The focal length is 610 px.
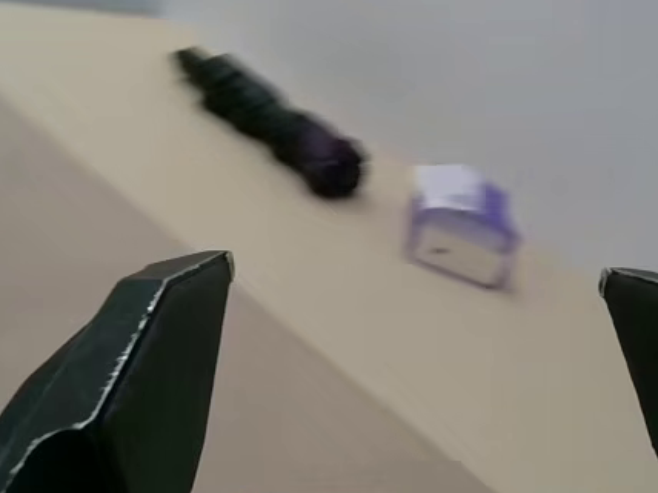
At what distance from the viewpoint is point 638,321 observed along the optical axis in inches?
3.48

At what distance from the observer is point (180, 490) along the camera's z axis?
0.076 metres

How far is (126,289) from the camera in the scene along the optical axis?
77mm

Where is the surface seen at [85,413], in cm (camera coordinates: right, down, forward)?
(-2.3, 1.6, 6.0)

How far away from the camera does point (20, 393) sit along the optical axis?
0.213 ft

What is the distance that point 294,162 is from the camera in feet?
1.682

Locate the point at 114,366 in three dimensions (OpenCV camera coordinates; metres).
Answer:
(-0.022, 0.012, 0.064)

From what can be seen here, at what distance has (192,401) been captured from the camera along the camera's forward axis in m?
0.081

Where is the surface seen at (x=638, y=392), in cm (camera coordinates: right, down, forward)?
(4.7, 2.2, 8.9)

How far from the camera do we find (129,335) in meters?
0.068

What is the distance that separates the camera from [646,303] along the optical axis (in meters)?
0.086

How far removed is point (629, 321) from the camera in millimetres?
91
